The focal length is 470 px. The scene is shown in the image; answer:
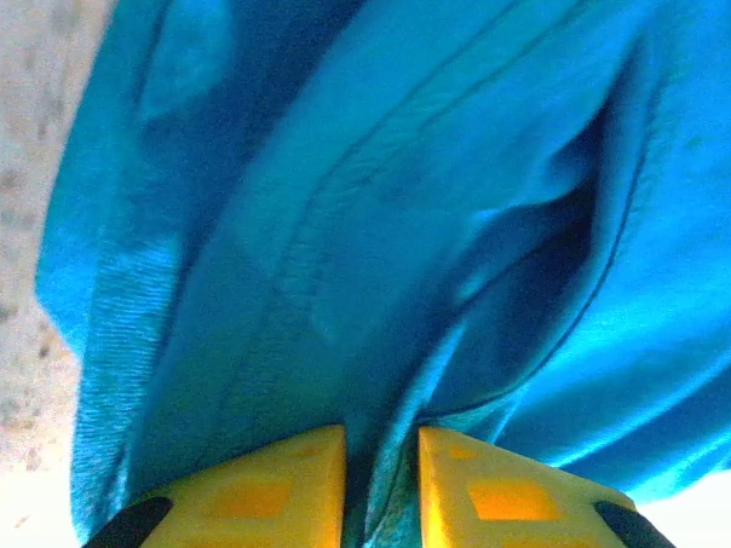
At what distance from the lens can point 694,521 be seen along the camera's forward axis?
0.230m

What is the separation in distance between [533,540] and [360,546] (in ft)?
0.166

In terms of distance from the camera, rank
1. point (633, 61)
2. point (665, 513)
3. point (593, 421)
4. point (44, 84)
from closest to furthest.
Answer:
point (44, 84) → point (633, 61) → point (593, 421) → point (665, 513)

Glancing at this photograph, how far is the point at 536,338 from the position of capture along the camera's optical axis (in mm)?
95

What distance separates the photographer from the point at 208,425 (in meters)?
0.083

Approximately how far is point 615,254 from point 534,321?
0.073 ft

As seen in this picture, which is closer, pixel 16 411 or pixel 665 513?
pixel 16 411

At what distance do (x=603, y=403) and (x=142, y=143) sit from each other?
11.2cm

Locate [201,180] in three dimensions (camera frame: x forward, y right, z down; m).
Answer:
(0.073, -0.025, -0.014)

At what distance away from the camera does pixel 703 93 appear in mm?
92

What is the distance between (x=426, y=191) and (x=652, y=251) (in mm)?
55

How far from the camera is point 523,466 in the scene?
71 millimetres

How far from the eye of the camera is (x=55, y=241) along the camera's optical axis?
0.232 ft

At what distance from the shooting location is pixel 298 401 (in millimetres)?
87

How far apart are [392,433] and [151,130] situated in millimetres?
68

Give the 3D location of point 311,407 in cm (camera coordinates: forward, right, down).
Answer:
(8.9, -1.0, 2.5)

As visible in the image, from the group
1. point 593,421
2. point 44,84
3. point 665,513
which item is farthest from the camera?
point 665,513

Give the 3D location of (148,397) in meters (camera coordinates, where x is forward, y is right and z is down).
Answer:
(0.079, -0.036, 0.021)

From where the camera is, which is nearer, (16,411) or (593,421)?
(16,411)

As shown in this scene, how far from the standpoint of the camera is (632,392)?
11.4 cm

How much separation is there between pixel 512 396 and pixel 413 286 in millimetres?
32

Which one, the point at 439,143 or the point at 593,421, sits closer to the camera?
the point at 439,143

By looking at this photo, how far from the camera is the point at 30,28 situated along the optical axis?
0.061 meters
